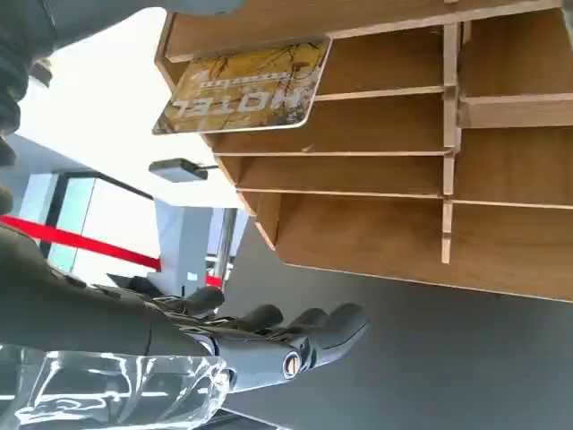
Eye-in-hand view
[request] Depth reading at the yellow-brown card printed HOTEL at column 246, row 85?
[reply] ~124 mm
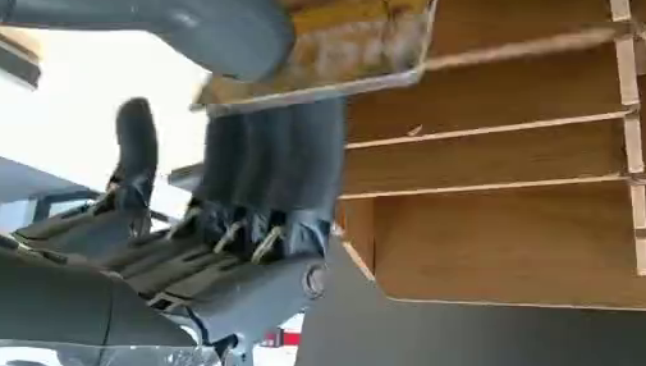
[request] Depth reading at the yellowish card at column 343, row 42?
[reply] ~128 mm
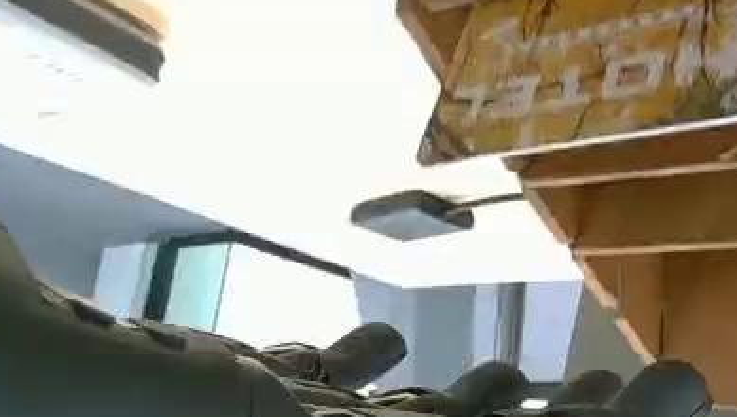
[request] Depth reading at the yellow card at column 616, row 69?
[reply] ~114 mm
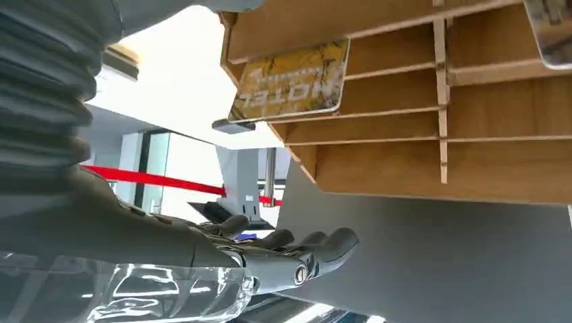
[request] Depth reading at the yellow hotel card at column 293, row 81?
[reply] ~129 mm
